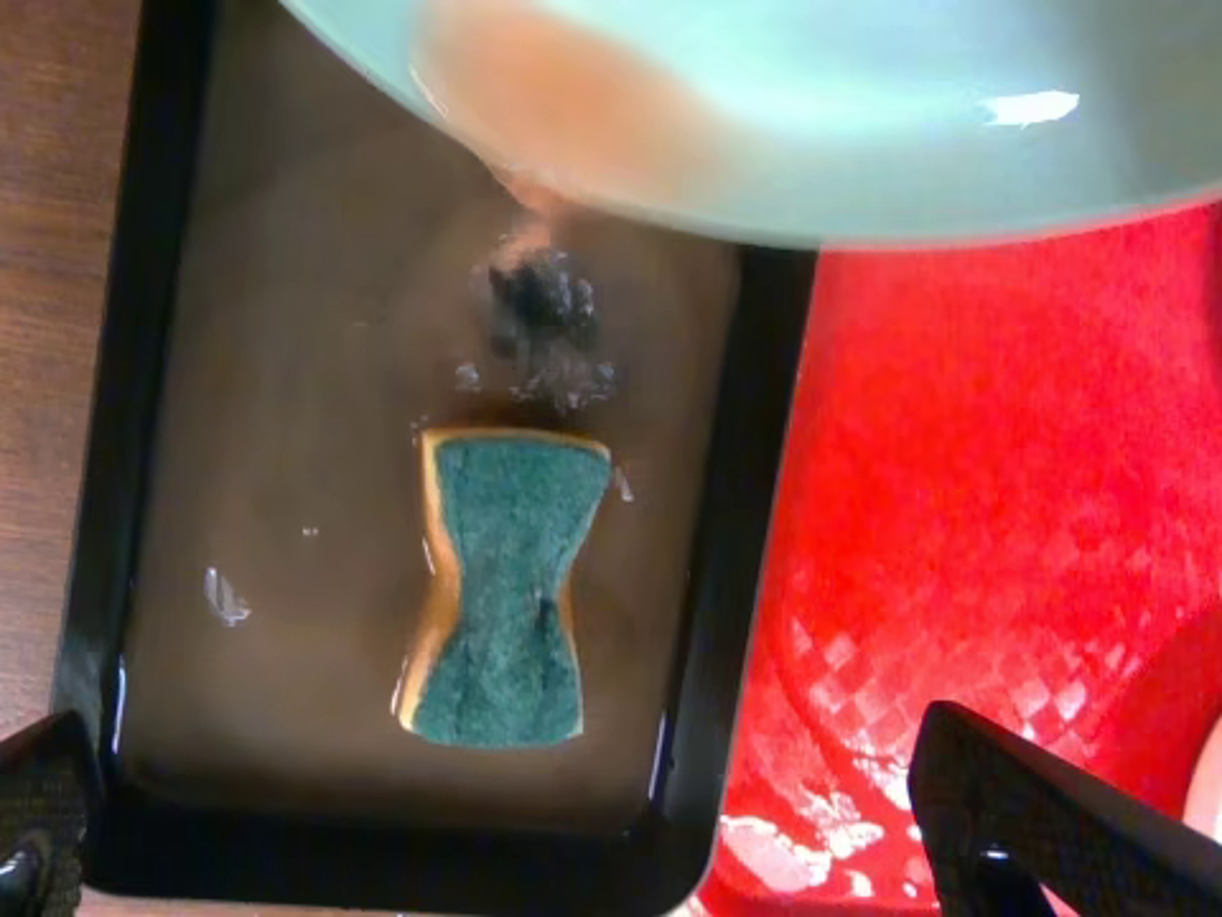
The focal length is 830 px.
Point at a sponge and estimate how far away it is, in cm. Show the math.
Location: (490, 696)
Endpoints: (488, 746), (518, 431)
Apparent span = √((518 − 488)² + (746 − 431)²) = 316 px
True span ≈ 9.6 cm
Distance = focal length × true span / apparent span = 830 × 9.6 / 316 = 25.2 cm
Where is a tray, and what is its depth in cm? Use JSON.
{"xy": [166, 849], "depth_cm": 23.2}
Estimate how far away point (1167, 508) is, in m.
0.30
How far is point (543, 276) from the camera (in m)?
0.26
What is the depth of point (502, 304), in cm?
25.6
